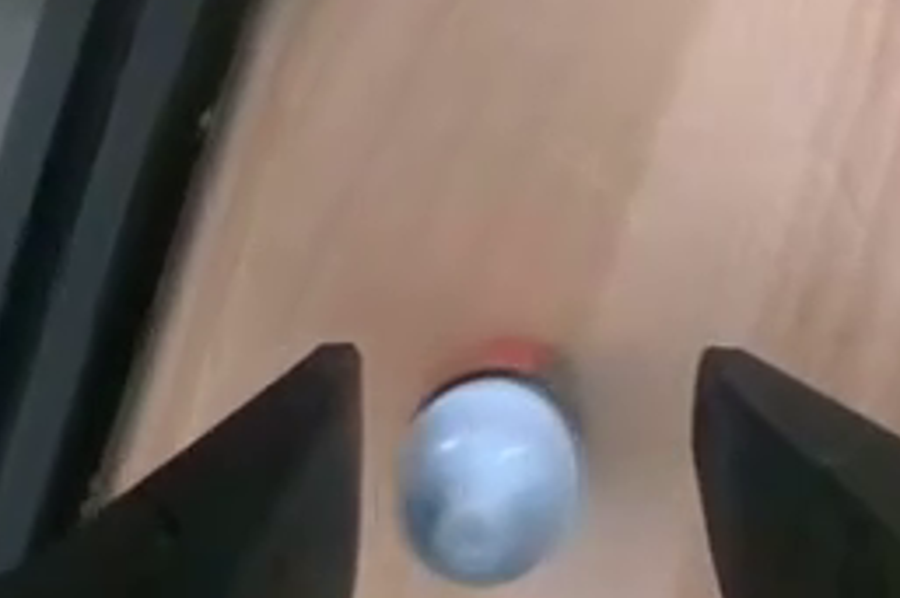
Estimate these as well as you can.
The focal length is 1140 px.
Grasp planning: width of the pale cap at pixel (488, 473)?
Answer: Maybe 0.7 inches.
